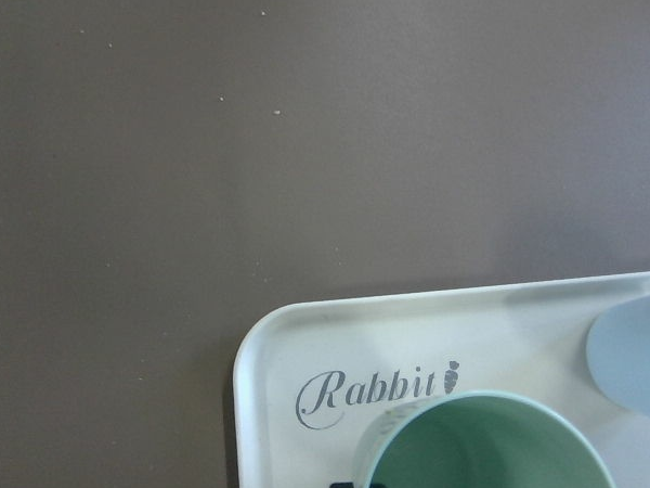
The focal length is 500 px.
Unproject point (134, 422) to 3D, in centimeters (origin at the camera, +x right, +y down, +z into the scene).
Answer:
(-9.2, 8.6, 24.3)

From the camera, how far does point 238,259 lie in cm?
26.4

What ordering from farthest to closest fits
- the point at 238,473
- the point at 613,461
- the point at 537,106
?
1. the point at 537,106
2. the point at 613,461
3. the point at 238,473

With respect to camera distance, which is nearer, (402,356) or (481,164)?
(402,356)

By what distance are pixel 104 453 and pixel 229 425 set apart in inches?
2.33

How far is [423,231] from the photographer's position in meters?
0.281

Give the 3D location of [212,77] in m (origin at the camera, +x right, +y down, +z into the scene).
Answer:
(-0.062, -0.093, 0.280)

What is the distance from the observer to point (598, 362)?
10.62 inches

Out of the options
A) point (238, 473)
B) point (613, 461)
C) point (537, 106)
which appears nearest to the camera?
point (238, 473)

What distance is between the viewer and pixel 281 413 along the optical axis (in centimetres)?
25.1

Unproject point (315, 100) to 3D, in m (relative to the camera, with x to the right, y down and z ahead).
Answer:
(-0.005, -0.082, 0.286)

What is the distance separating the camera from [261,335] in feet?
0.818

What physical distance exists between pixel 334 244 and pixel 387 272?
0.107 ft

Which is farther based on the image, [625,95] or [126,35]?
[625,95]

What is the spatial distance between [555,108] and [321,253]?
170 millimetres

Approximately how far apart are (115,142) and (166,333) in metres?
0.104

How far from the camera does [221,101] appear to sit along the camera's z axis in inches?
10.96

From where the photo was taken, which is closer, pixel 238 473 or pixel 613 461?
pixel 238 473

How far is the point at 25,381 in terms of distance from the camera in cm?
23.9

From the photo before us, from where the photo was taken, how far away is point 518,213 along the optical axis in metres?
0.290

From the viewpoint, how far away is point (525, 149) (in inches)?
11.76

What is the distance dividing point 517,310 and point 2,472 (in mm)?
268

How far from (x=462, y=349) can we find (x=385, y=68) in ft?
0.543
